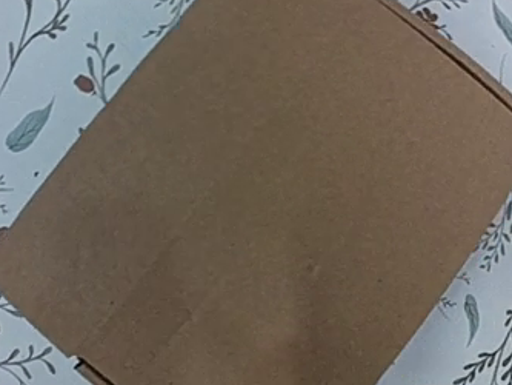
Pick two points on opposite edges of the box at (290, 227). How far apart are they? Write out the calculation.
True span ≈ 13.7 cm
Edge pixels: (120, 92), (417, 328)
Span in pixels = √((417 - 120)² + (328 - 92)²) = 379 px
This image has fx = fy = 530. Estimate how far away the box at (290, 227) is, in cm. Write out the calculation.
Depth = focal length · true span / span in pixels = 530 · 13.7 / 379 = 19.2 cm
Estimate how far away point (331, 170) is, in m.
0.180
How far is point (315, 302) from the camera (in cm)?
17.4
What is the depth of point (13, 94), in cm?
23.0
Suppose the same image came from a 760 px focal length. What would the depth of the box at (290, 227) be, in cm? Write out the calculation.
Depth = focal length · true span / span in pixels = 760 · 13.7 / 379 = 27.5 cm
